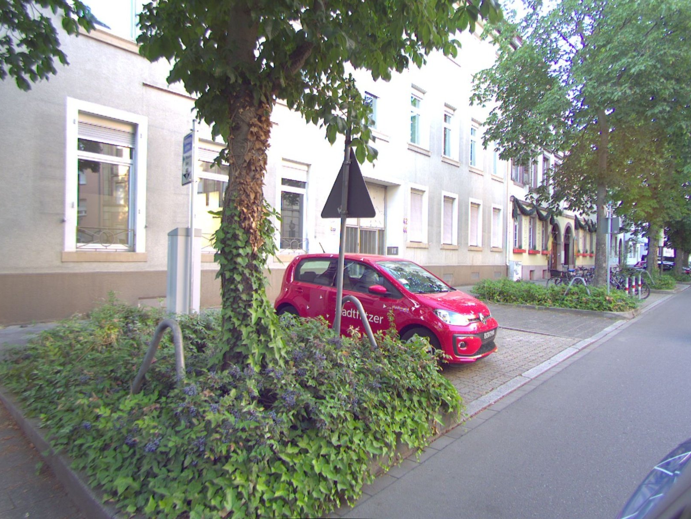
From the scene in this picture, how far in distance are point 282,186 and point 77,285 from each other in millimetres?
5492

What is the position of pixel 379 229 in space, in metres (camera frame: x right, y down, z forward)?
(1.20, -1.02, 15.46)

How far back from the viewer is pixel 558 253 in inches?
1205

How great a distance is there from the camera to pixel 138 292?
27.1 feet

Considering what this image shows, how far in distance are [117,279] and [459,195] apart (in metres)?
14.3

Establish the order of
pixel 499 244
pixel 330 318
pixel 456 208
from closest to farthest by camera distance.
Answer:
pixel 330 318 → pixel 456 208 → pixel 499 244

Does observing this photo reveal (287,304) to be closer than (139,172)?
Yes

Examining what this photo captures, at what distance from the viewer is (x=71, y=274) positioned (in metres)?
7.35

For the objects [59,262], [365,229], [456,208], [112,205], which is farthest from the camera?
[456,208]

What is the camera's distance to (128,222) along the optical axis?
8.27 metres

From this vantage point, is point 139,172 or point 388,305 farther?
point 139,172

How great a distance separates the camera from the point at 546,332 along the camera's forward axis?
875 cm

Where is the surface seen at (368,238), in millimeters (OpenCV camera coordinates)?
(846, -772, 16021)

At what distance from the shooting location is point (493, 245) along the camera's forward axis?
21.3 m

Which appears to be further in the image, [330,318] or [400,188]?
[400,188]

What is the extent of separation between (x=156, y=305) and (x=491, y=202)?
1847cm

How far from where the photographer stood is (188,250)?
113ft

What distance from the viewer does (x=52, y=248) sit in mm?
7200

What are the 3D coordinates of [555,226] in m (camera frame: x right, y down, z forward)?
(14.76, -2.26, 30.99)

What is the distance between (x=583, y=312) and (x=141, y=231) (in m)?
11.1

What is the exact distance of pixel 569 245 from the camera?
33345 mm

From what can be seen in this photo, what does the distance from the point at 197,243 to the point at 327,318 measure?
30552 mm

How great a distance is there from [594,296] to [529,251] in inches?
542
